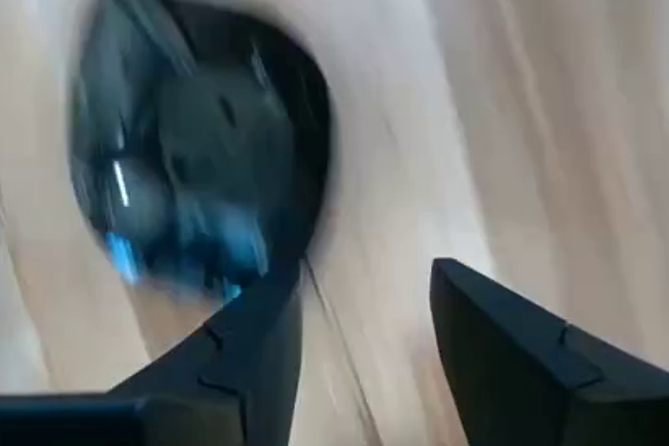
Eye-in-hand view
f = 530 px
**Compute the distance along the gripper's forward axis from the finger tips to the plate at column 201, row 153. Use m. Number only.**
0.051

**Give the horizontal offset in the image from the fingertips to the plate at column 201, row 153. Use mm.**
left 46

